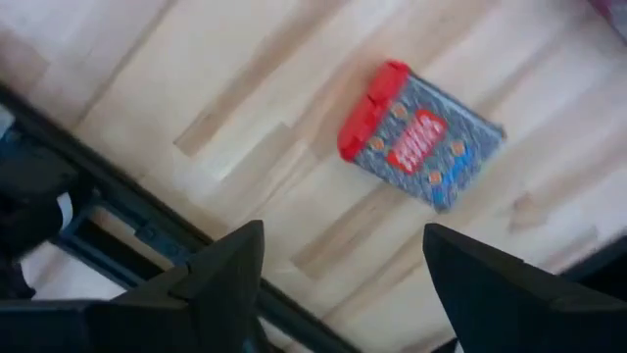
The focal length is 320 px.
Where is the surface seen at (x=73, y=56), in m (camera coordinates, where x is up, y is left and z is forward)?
(0.080, 0.158, 0.205)

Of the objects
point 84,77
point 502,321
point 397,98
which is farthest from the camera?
point 84,77

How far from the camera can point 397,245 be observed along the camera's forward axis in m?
0.274

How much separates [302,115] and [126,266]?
0.605 feet

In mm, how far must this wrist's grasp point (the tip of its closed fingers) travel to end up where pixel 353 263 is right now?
181

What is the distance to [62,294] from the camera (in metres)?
0.288

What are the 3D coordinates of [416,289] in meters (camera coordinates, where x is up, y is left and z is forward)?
(-0.103, -0.094, 0.295)

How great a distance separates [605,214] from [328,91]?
25.9 centimetres

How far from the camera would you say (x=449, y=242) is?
9.0 cm

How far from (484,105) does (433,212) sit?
9.1 centimetres

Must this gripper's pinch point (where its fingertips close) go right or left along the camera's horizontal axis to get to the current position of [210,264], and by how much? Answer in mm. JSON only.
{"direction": "left", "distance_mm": 35}

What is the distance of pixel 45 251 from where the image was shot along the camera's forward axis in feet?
0.882

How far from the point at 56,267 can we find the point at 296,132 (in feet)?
0.802

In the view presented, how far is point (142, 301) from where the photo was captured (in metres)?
0.057

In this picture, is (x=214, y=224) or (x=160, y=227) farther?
(x=214, y=224)

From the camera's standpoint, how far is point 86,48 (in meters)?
0.203

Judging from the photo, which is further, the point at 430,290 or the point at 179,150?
the point at 430,290

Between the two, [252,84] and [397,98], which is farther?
[252,84]

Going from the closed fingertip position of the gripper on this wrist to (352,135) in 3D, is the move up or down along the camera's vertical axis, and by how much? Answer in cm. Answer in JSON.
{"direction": "up", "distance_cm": 4.5}

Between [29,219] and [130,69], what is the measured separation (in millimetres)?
108

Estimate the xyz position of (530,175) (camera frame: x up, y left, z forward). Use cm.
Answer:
(0.4, -17.0, 25.0)

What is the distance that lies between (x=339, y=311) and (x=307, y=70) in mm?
221

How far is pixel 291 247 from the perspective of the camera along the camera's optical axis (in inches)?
10.70

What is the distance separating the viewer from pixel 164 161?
0.776 ft

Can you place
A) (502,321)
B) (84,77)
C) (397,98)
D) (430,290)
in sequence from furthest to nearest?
1. (430,290)
2. (84,77)
3. (397,98)
4. (502,321)

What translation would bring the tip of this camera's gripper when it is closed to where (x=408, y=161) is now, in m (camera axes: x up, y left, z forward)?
(0.030, -0.046, 0.085)

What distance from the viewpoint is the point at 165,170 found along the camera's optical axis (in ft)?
0.786
